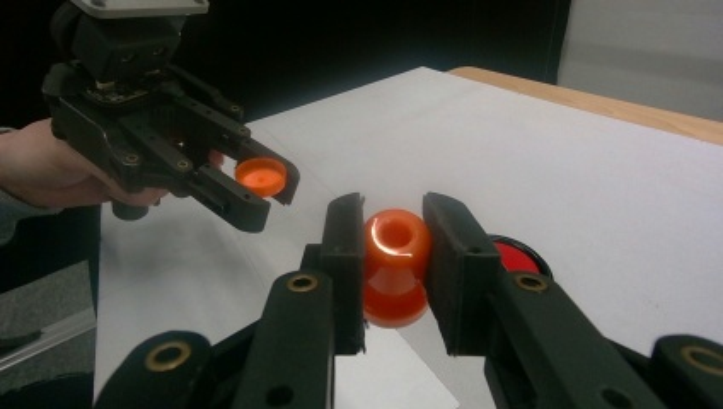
<question>Assuming the orange cap at 260,172 and the orange spool-shaped bottle at 398,237 were identical in real size, which would cover more pixels, the orange spool-shaped bottle at 398,237 or the orange cap at 260,172?</question>
<answer>The orange spool-shaped bottle.</answer>
<question>Suppose a lens blur is added that grows stronger with distance from the camera. Which of the orange cap at 260,172 or the orange spool-shaped bottle at 398,237 would be more blurred?</question>
<answer>The orange cap.</answer>
<question>Suppose someone at the camera is told the orange spool-shaped bottle at 398,237 is leftward of the orange cap at 260,172. Were they told the truth?</question>
<answer>No.</answer>
<question>Turn the picture a quarter turn clockwise: would the orange spool-shaped bottle at 398,237 be above or below the orange cap at 260,172?</question>
<answer>Below.</answer>
